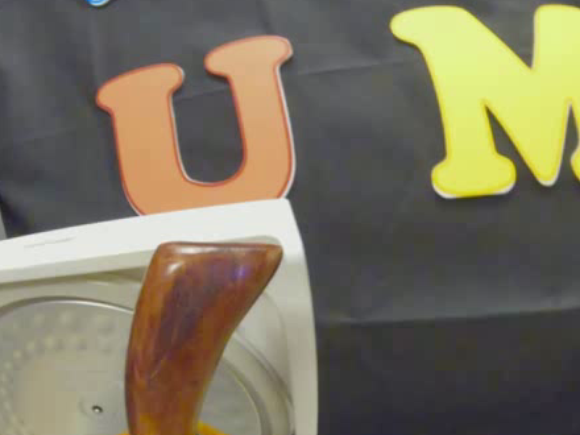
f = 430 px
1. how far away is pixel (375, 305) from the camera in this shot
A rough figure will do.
about 22 inches
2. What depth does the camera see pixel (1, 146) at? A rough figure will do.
about 25 inches
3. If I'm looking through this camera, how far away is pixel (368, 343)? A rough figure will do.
about 22 inches
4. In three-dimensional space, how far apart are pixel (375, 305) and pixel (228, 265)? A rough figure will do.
about 20 inches
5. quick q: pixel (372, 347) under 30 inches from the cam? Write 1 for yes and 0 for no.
1
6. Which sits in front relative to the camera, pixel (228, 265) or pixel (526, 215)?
pixel (228, 265)
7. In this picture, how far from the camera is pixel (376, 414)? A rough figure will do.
about 22 inches
